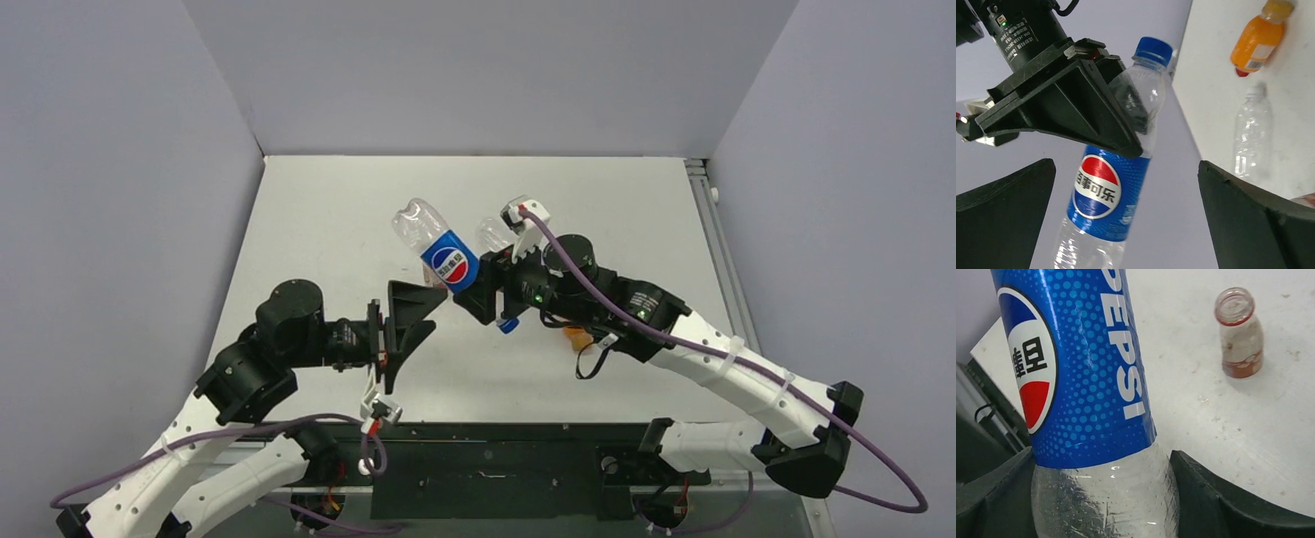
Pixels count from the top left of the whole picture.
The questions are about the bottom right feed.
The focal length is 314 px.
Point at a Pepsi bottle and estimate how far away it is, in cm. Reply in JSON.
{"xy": [1081, 372], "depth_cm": 10.2}
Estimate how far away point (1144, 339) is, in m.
0.52
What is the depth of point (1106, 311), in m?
0.10
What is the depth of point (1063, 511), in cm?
11.1
